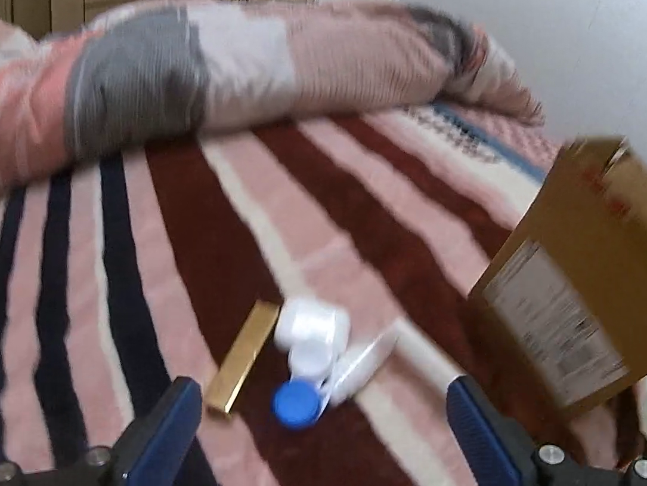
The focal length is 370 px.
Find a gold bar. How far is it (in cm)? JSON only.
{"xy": [242, 354], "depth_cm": 23.3}
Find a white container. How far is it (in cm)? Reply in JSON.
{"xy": [311, 330], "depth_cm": 25.5}
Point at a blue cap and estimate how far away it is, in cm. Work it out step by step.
Location: (295, 403)
Edge pixels: (280, 386), (316, 422)
Apparent span = sqrt((316 - 280)**2 + (422 - 386)**2) = 51 px
Actual span ~ 3.2 cm
Distance = focal length * actual span / apparent span = 370 * 3.2 / 51 = 23.2 cm
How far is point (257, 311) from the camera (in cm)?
26.0
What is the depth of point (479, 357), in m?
0.279
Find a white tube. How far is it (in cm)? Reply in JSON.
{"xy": [361, 366], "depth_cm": 24.6}
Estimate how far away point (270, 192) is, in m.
0.382
